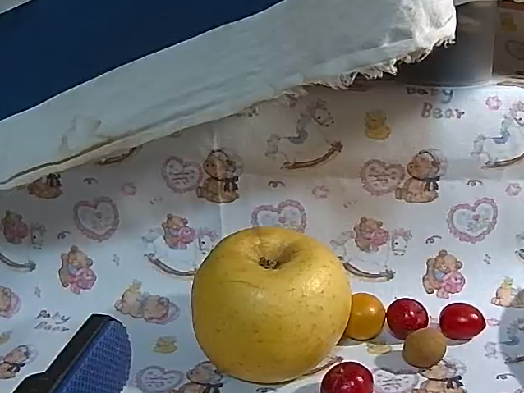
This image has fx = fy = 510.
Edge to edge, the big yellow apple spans 82mm.
